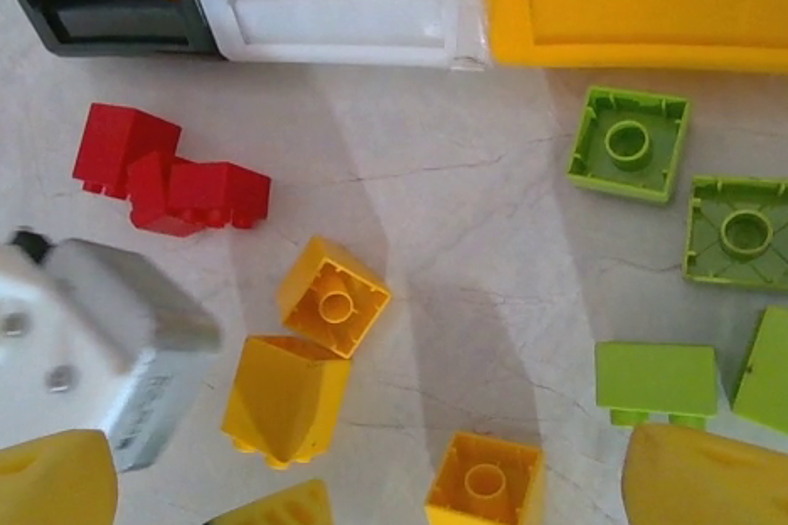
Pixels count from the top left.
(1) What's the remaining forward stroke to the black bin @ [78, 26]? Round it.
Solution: The black bin @ [78, 26] is 27 cm ahead.
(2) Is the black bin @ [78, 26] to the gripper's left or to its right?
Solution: For the black bin @ [78, 26], it's left.
